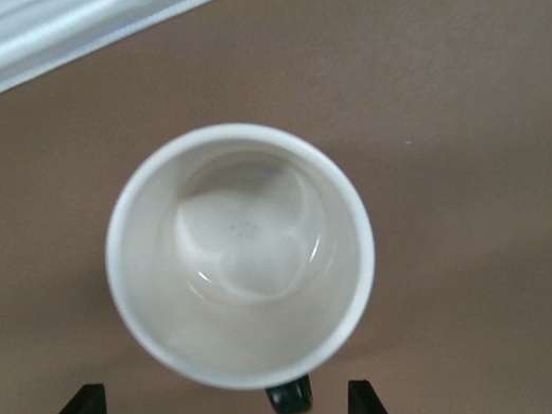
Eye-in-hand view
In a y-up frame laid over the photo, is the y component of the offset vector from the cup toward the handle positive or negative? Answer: negative
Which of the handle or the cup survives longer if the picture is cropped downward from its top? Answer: the handle
